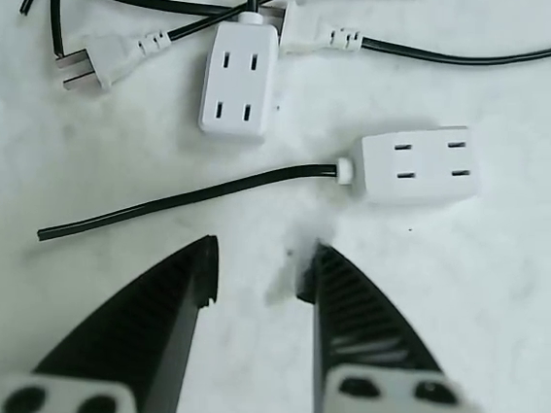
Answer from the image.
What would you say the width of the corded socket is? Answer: 1 in.
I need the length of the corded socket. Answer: 2 in.
